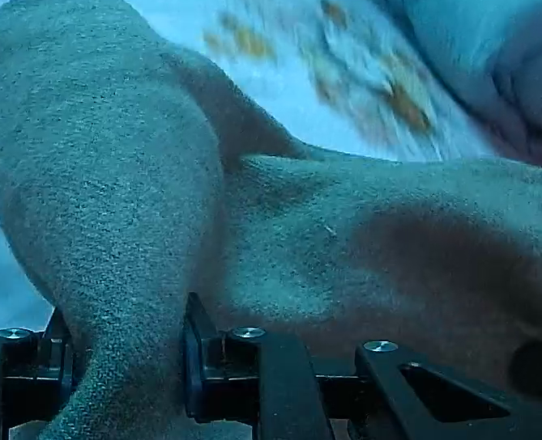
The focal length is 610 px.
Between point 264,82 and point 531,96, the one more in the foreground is point 264,82.
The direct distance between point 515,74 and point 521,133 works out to 172 millimetres.
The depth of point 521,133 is 1186 millimetres.
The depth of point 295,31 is 861 millimetres.
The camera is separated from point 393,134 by 814 millimetres.
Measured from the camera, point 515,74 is 1052 millimetres away.
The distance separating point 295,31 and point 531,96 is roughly 535 millimetres.
